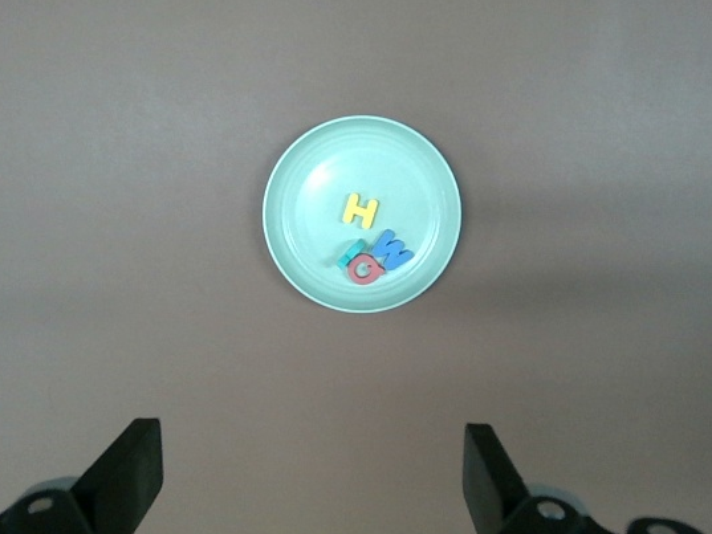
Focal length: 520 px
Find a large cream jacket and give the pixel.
I don't see the large cream jacket anywhere in the frame.
